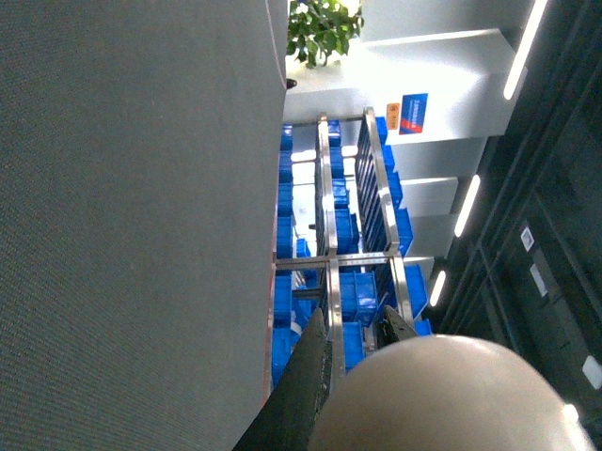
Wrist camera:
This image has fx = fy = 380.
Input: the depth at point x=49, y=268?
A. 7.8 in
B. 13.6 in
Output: A. 7.8 in
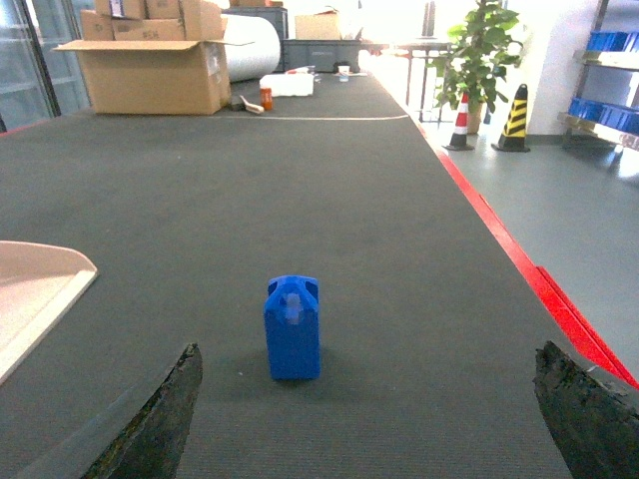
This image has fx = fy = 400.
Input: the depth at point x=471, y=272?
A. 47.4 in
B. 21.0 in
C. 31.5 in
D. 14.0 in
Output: B. 21.0 in
